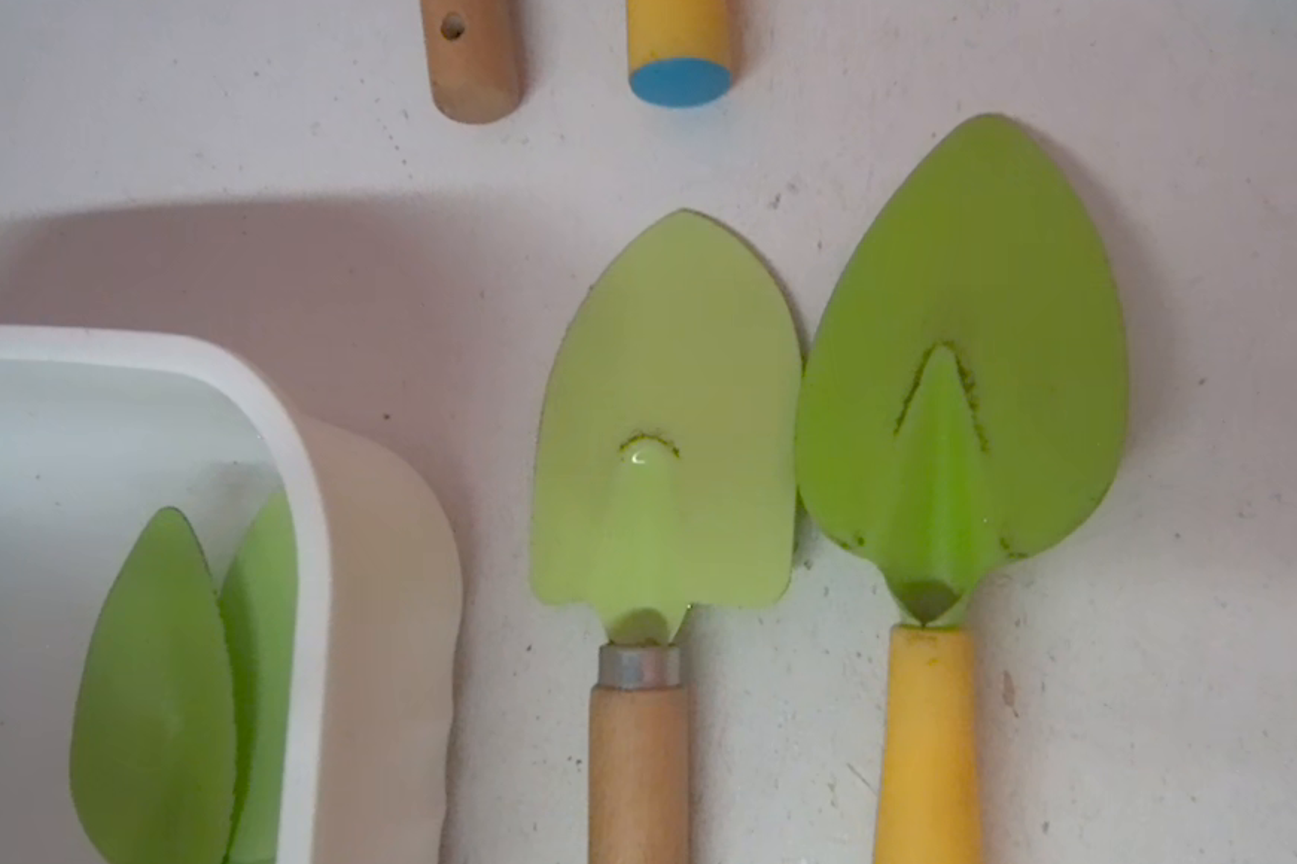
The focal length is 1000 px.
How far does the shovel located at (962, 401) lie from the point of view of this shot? It's roughly 205 millimetres from the lens.
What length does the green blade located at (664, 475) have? around 102 millimetres
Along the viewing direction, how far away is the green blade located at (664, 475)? 237 millimetres.
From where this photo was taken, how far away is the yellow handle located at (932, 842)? Approximately 197 millimetres.
